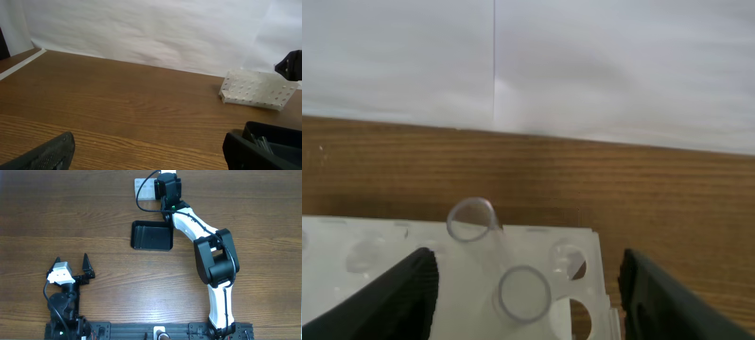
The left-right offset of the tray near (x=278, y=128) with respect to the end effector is 0.263 meters to the right.
